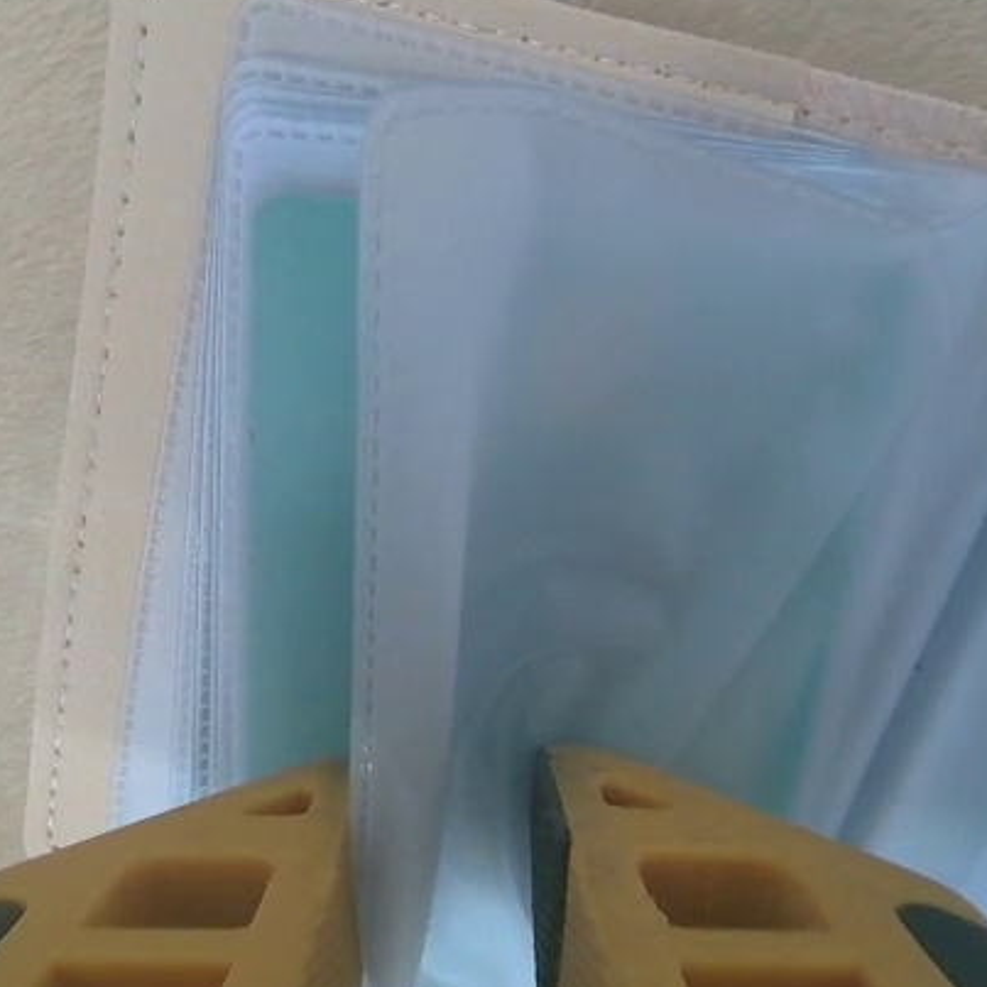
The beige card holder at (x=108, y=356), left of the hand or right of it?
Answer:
Easy: left.
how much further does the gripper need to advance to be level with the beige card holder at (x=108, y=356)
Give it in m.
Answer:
The beige card holder at (x=108, y=356) is 0.025 m ahead.
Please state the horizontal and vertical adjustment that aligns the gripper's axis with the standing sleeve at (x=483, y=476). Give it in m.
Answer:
Aligning the claw with the standing sleeve at (x=483, y=476) in the end effector's frame takes 0.002 m right and 0.032 m up.
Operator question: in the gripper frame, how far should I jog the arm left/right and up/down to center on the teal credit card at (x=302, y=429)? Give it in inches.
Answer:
Aligning the claw with the teal credit card at (x=302, y=429) in the gripper's frame takes 0.6 in left and 1.3 in up.
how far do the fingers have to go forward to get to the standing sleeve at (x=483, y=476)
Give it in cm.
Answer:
Something like 0.6 cm.
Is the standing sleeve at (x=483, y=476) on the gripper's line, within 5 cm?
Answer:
Yes.
